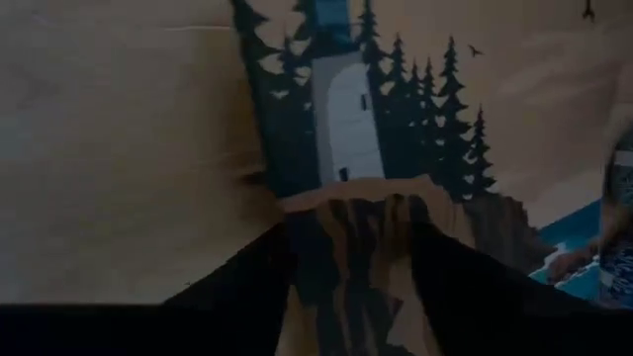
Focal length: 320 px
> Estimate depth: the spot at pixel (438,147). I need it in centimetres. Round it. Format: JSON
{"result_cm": 12}
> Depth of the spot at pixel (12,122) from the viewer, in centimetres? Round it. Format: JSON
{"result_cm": 7}
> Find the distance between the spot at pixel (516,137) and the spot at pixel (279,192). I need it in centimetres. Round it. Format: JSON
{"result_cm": 10}
